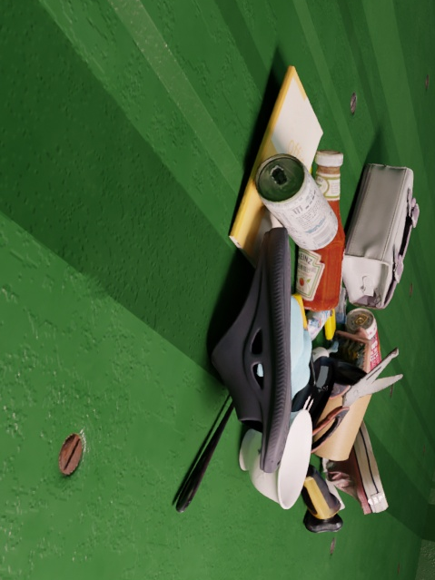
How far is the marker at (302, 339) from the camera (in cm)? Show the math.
Edge pixels: (296, 296), (295, 395)
Real size parallel to the image plane ≈ 12.8 cm
Size in pixels = √((296 − 295)² + (395 − 296)²) = 99 px
Focal length ≈ 830 px
Distance from the camera = focal length × real size ÷ size in pixels = 830 × 12.8 ÷ 99 = 107.3 cm
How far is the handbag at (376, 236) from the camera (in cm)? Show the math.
Edge pixels: (398, 166), (357, 306)
Real size parallel to the image plane ≈ 23.9 cm
Size in pixels = √((398 − 357)² + (306 − 166)²) = 146 px
Distance from the camera = focal length × real size ÷ size in pixels = 830 × 23.9 ÷ 146 = 135.9 cm
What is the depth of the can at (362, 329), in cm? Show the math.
Edge pixels: (356, 308), (367, 372)
Real size parallel to the image plane ≈ 11.2 cm
Size in pixels = √((367 − 356)² + (372 − 308)²) = 65 px
Distance from the camera = focal length × real size ÷ size in pixels = 830 × 11.2 ÷ 65 = 143.0 cm
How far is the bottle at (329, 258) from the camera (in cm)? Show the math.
Edge pixels: (330, 149), (316, 312)
Real size parallel to the image plane ≈ 20.9 cm
Size in pixels = √((330 − 316)² + (312 − 149)²) = 164 px
Distance from the camera = focal length × real size ÷ size in pixels = 830 × 20.9 ÷ 164 = 105.8 cm
